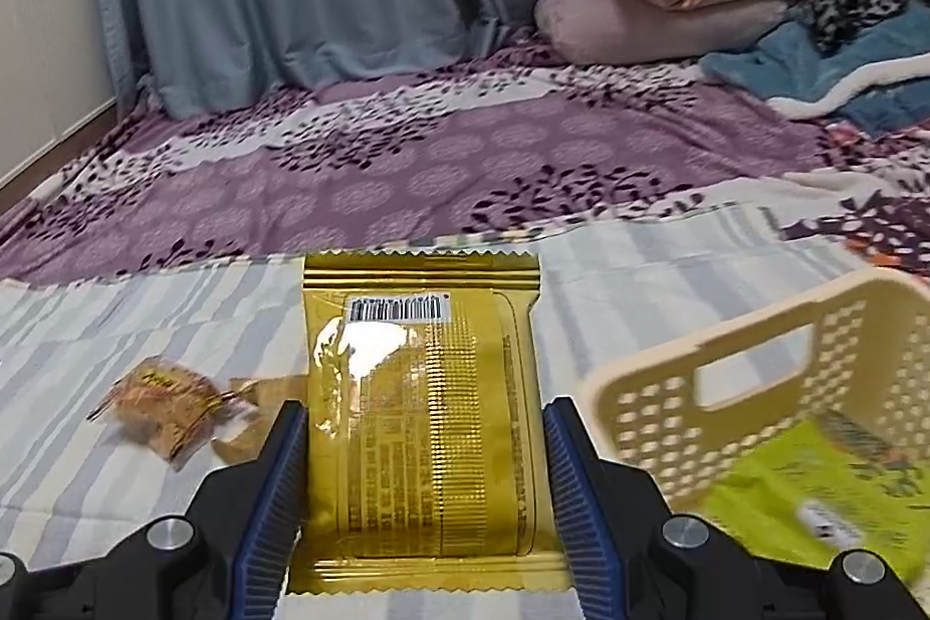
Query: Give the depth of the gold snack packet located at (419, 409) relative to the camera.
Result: Approximately 4.5 in
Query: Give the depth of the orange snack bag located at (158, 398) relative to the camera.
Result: Approximately 15.6 in
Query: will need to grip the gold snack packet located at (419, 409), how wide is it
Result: Approximately 1.7 in
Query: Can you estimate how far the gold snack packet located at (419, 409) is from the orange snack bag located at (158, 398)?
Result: Approximately 13.6 in
